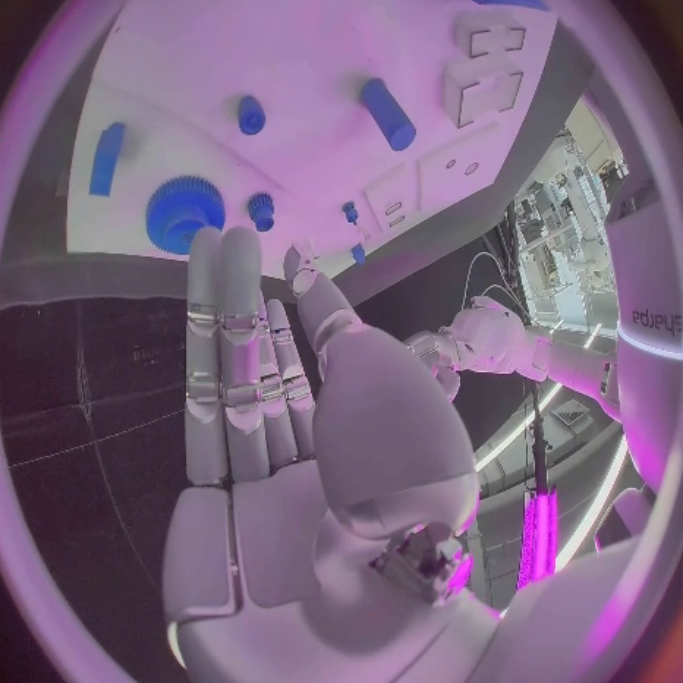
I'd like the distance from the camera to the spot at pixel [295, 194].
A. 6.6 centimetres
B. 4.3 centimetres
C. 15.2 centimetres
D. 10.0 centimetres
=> C
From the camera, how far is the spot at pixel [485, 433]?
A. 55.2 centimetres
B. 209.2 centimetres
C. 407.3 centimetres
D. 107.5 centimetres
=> D
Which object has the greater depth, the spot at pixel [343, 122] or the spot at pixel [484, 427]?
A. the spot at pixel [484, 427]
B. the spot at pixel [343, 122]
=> A
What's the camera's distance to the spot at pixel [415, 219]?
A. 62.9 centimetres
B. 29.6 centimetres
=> B
